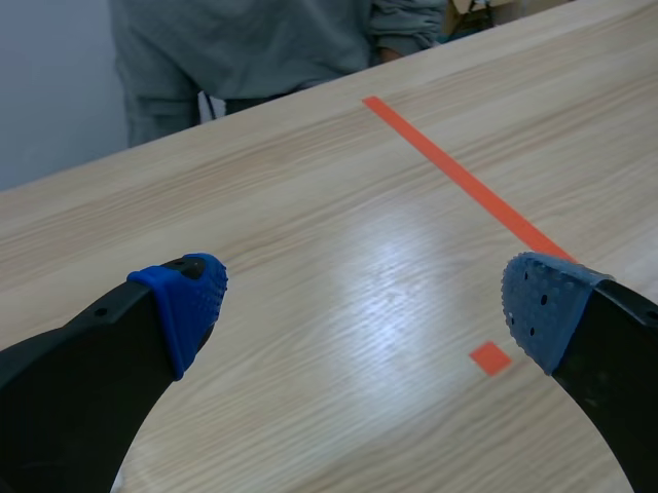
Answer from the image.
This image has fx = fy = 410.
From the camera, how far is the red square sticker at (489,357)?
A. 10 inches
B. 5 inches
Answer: A. 10 inches
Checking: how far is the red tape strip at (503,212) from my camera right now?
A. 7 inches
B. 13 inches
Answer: B. 13 inches
